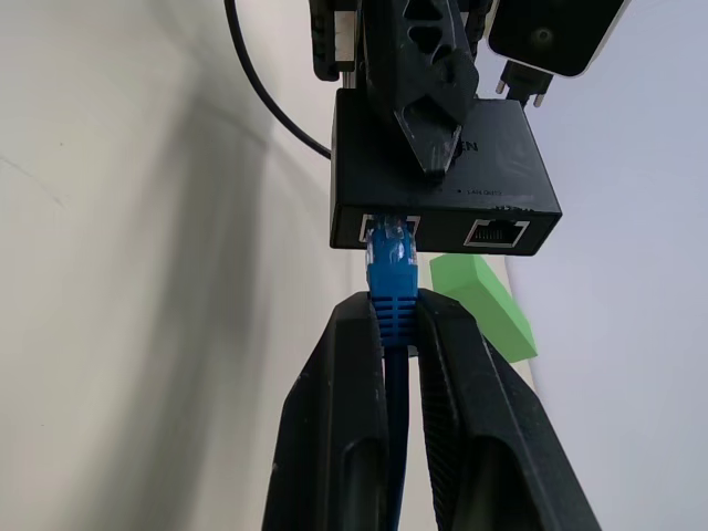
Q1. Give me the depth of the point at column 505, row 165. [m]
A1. 0.105m from the camera.

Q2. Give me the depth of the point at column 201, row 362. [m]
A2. 0.160m from the camera.

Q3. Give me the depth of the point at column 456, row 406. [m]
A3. 0.062m from the camera.

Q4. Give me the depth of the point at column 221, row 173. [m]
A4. 0.212m from the camera.

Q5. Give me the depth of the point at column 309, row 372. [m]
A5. 0.073m from the camera.

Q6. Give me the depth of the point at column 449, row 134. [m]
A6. 0.101m from the camera.

